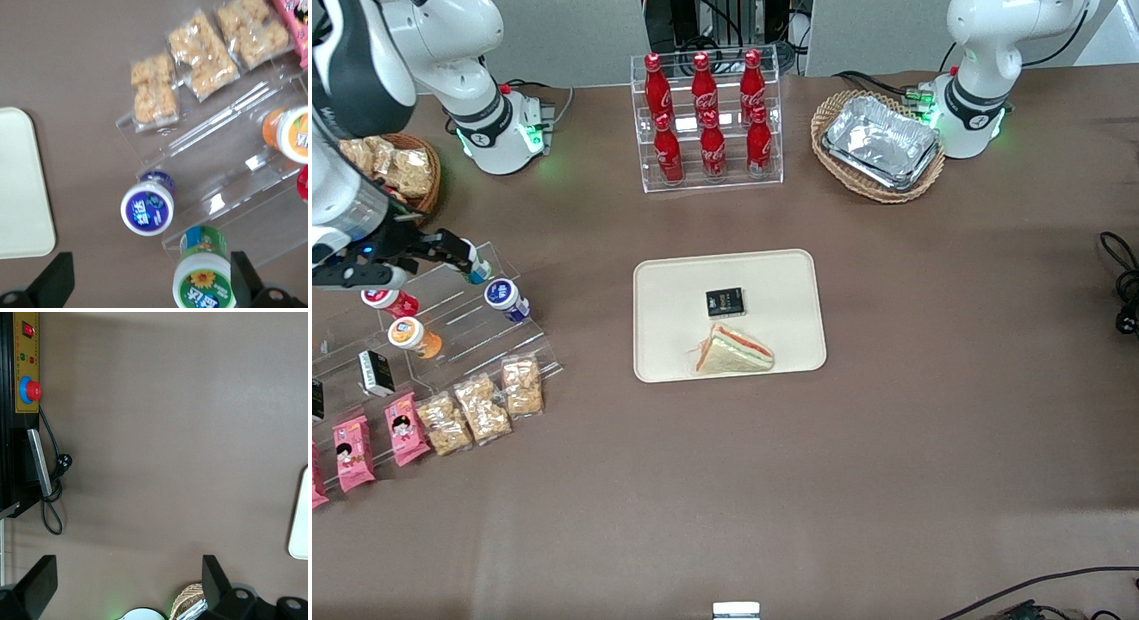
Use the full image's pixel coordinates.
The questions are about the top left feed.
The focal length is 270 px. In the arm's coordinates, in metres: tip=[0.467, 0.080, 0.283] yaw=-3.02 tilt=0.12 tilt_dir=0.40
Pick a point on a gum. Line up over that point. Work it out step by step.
Gum: pixel (204, 288)
Spot straight below the gripper: (186, 166)
Error right in the image ≈ 0.030 m
Error up in the image ≈ -0.061 m
Image right, in the arm's axes = (cos(yaw), sin(yaw)) = (cos(-3.02), sin(-3.02)) = (-0.993, -0.121)
Image up, in the arm's axes = (-sin(yaw), cos(yaw)) = (0.121, -0.993)
Move = error right * image right + error up * image up = 0.030 * (-0.993, -0.121) + (-0.061) * (0.121, -0.993) = (-0.037, 0.057) m
New position = tip + move = (0.467, 0.080) + (-0.037, 0.057) = (0.430, 0.137) m
Length of the move = sqrt((-0.037)^2 + 0.057^2) = 0.068 m
Lined up before the move (within 0.02 m)? 0.068 >= 0.02, so no
